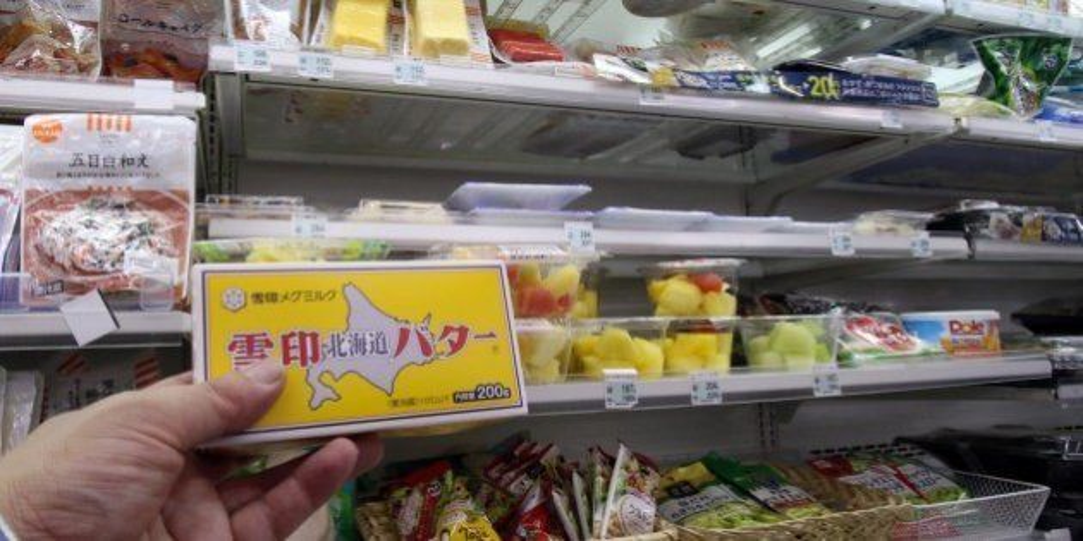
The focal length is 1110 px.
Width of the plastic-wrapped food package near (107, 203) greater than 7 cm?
Yes.

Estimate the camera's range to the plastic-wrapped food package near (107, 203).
Approx. 98.2 cm.

